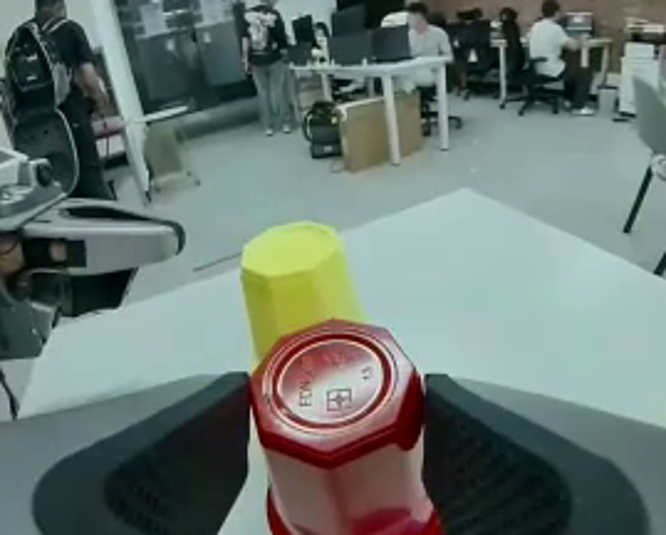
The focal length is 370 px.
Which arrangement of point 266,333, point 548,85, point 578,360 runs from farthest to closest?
point 548,85, point 578,360, point 266,333

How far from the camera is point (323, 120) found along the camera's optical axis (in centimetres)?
304.0

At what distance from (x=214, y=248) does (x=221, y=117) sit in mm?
3710

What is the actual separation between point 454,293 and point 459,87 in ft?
16.018

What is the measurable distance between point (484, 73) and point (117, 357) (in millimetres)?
5041

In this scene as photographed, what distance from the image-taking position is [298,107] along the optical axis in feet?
14.564

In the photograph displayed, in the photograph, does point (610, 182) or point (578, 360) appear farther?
point (610, 182)

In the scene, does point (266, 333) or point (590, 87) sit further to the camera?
point (590, 87)

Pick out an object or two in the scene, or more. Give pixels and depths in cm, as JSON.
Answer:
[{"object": "red cup", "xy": [337, 452], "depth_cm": 8.1}]

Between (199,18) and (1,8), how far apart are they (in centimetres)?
326.3

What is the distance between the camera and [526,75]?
3.368m

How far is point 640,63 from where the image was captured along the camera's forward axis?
2595 millimetres

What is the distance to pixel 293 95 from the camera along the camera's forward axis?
427.4 cm

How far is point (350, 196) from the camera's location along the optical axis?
244.2 centimetres

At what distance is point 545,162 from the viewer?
95.03 inches

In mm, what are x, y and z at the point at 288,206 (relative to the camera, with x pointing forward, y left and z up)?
(2468, 299, 400)

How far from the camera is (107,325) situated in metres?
0.392

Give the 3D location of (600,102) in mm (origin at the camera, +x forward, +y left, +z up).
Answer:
(3202, -2855, 1627)
